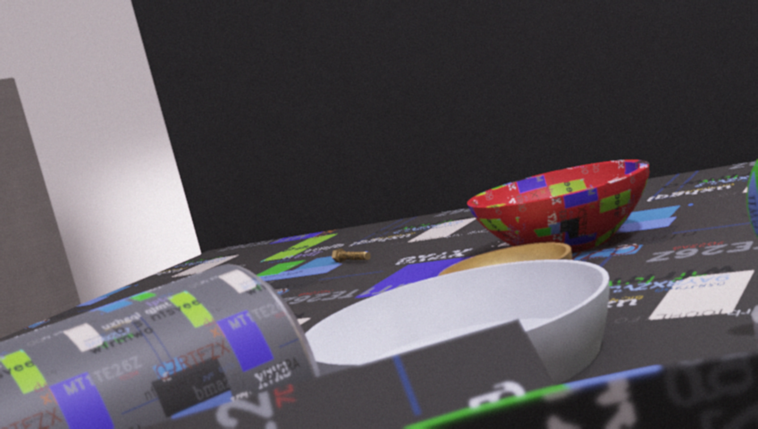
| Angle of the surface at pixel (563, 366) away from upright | 22 deg |
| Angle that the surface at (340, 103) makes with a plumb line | 0 deg |
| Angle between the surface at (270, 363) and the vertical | 15 deg |
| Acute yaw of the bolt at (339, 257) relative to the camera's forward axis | 34 deg |
